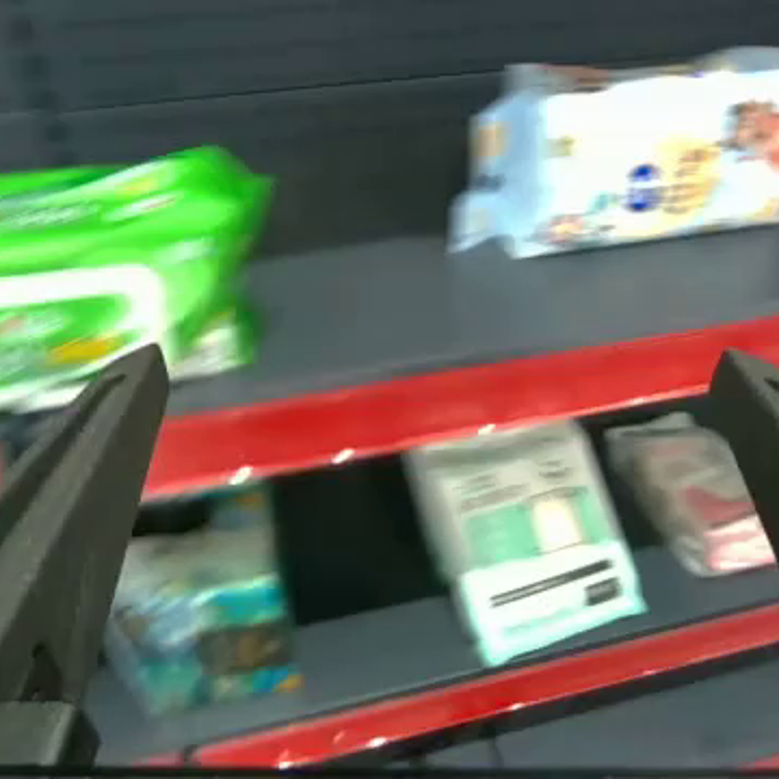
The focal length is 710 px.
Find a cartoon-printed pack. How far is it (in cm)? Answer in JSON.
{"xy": [624, 154], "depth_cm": 44.0}
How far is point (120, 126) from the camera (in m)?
0.568
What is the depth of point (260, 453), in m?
0.383
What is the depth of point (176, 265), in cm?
32.2
